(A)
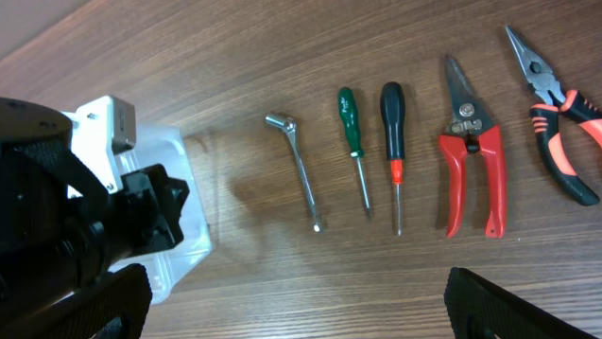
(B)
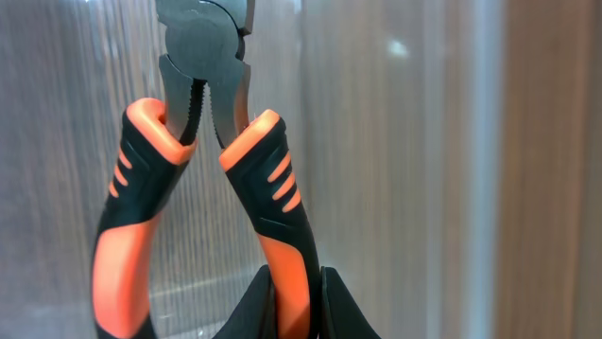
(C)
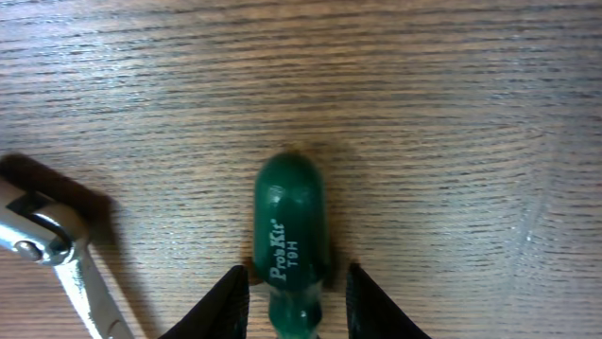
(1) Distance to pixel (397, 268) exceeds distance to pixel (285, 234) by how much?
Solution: 26 millimetres.
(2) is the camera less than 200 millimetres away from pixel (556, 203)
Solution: Yes.
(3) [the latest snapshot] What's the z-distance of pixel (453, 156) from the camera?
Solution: 79 millimetres.
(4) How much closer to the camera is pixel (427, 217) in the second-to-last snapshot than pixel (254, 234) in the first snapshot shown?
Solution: 144 millimetres.
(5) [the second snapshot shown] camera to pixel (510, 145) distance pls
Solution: 246 millimetres.
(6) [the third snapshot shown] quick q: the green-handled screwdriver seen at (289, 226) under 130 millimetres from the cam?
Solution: Yes.
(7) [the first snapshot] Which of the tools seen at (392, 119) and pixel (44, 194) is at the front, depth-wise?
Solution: Pixel (44, 194).
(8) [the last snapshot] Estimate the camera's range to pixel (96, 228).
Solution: 94 millimetres.
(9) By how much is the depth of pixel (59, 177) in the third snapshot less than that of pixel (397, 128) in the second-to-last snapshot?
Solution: 110 millimetres.
